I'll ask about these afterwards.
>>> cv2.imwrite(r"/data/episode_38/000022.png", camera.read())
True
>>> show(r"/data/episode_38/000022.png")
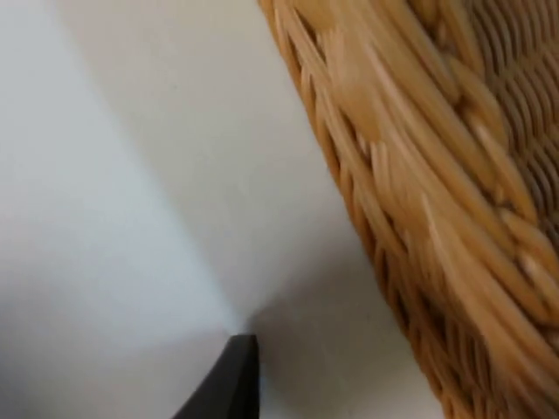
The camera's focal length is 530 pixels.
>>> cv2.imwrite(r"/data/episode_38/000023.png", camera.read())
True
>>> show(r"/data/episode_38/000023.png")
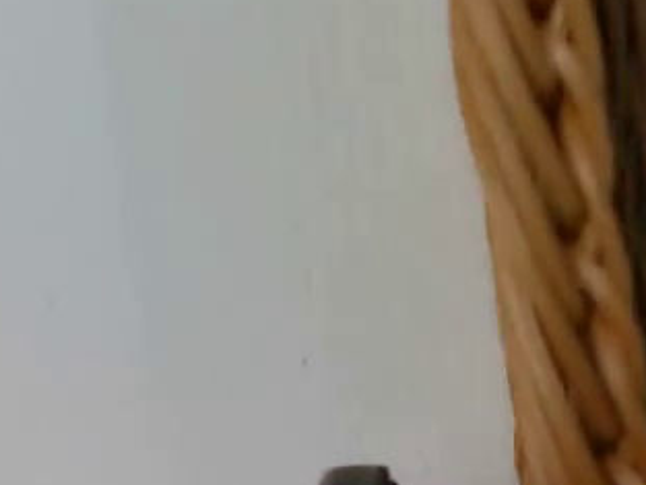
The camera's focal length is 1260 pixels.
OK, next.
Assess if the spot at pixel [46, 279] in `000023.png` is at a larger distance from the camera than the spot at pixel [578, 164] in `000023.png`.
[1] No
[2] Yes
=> 2
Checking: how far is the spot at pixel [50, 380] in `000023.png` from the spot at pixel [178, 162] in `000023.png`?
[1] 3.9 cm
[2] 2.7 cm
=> 1
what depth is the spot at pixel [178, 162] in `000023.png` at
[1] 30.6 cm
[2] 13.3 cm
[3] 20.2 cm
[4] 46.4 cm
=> 3
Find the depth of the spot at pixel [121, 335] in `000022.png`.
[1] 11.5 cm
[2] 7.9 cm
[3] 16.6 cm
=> 1
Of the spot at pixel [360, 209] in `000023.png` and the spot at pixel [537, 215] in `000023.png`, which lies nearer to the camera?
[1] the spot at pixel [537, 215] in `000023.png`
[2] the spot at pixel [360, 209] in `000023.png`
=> 1
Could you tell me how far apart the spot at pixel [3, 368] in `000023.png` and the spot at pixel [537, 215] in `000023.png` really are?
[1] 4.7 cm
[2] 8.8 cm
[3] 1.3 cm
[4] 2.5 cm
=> 2
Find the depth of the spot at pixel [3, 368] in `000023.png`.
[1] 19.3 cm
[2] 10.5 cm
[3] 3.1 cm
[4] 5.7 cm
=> 1
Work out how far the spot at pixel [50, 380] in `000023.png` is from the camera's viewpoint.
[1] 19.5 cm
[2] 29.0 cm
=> 1
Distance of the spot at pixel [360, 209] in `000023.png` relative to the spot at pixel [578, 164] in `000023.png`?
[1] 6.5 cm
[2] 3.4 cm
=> 1
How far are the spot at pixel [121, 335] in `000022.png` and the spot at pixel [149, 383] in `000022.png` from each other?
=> 1.3 cm
